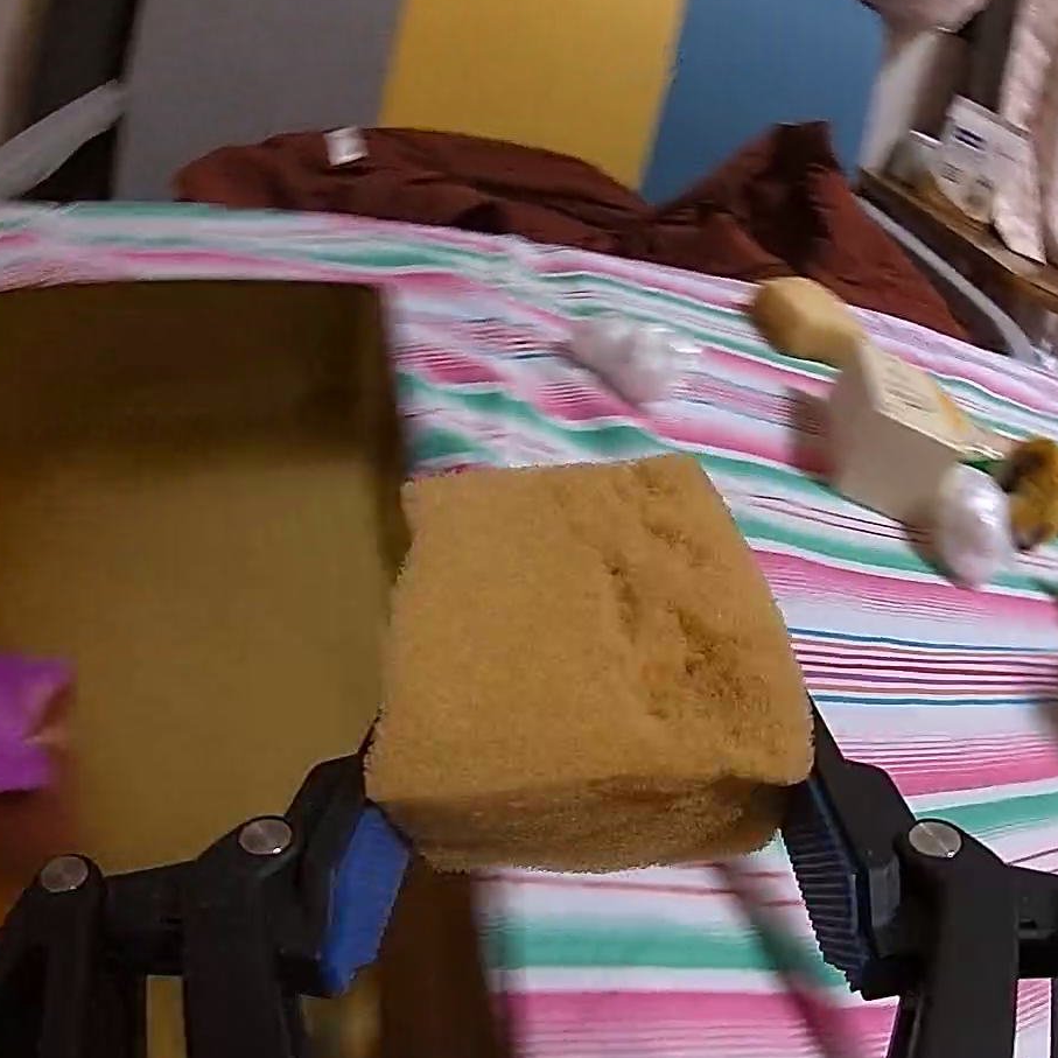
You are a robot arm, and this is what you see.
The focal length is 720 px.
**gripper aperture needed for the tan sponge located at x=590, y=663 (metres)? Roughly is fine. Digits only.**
0.06

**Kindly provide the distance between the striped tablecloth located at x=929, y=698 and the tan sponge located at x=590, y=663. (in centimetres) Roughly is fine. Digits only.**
20

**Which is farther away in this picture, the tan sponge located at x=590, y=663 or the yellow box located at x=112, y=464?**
yellow box

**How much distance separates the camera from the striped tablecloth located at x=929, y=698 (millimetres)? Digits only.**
249

